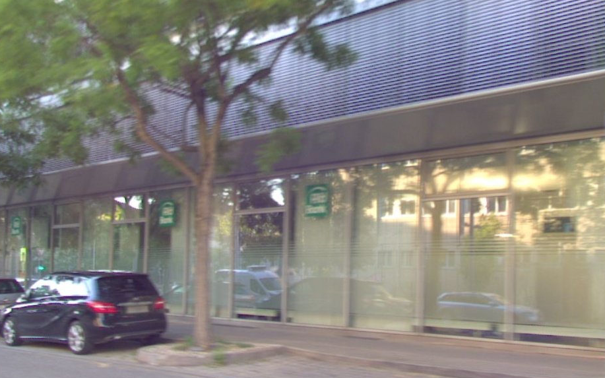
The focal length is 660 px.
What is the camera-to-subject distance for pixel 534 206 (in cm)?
1736

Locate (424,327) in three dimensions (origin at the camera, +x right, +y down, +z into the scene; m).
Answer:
(2.42, 2.67, 12.85)

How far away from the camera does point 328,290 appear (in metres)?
14.7

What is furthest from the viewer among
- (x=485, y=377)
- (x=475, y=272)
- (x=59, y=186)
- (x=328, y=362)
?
(x=59, y=186)

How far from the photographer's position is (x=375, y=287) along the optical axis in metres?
13.9

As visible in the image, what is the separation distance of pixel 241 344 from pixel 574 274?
5.88 meters

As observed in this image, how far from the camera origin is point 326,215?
14727mm

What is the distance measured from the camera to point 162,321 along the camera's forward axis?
12.6 meters

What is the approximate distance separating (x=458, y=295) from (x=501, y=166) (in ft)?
8.61

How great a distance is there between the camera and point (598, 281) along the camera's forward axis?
35.6 ft

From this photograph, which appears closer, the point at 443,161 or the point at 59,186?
the point at 443,161

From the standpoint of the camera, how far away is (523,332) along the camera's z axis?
11735 millimetres

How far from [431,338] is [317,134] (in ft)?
14.5

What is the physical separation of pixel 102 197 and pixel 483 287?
1306 cm

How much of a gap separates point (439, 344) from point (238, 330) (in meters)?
5.14

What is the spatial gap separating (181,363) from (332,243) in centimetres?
564

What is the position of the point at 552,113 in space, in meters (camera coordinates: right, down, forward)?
(3.97, -1.15, 10.68)

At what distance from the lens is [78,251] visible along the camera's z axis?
69.8ft

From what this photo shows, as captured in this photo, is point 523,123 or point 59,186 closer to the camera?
point 523,123

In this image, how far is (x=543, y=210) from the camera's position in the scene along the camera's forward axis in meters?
17.1

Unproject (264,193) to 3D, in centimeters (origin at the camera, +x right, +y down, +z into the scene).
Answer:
(-99, 14, 1714)

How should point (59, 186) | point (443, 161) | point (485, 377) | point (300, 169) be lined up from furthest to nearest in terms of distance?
1. point (59, 186)
2. point (300, 169)
3. point (443, 161)
4. point (485, 377)

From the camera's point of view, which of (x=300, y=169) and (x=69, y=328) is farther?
(x=300, y=169)
